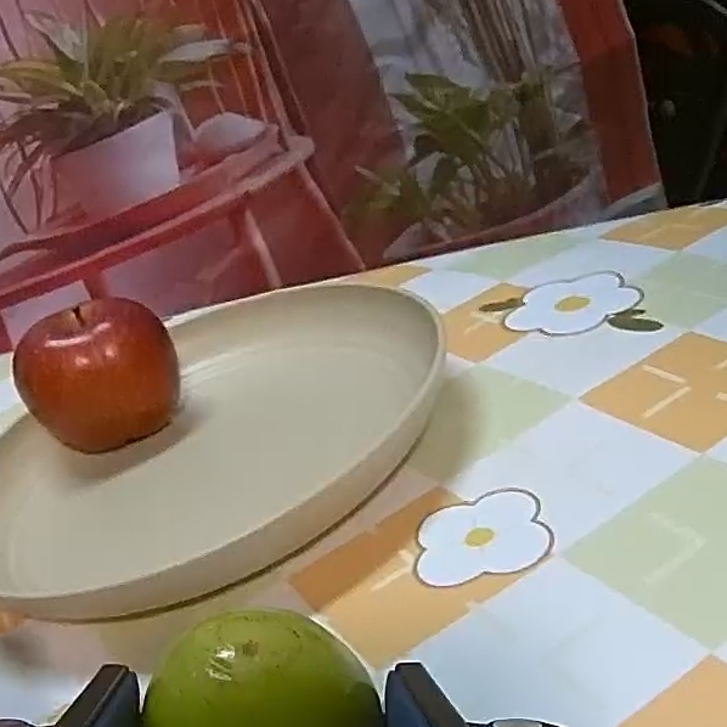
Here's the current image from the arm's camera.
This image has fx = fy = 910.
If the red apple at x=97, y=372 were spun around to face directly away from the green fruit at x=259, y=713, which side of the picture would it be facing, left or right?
Left
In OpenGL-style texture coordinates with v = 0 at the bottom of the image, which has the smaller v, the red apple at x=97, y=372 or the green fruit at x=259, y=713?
The green fruit
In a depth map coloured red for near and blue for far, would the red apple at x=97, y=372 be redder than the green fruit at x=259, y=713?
No
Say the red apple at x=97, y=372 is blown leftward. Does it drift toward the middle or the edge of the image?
The edge
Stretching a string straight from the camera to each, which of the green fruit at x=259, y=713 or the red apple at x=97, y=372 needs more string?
The red apple
